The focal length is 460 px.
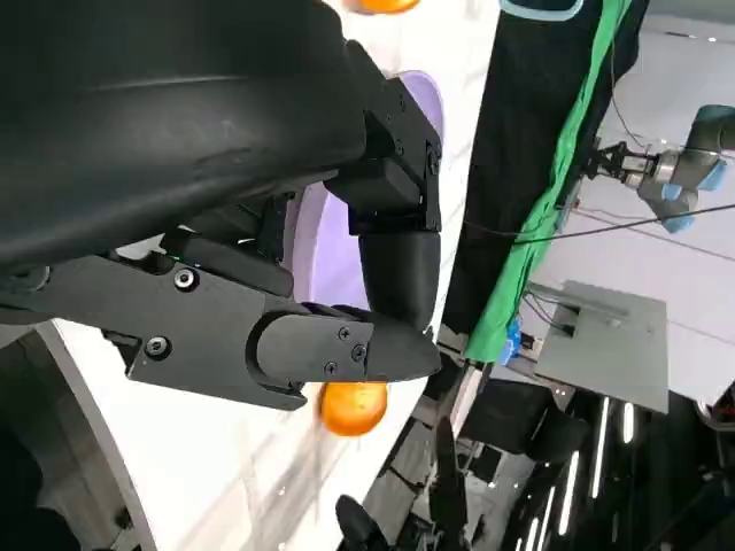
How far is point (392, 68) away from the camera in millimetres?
313
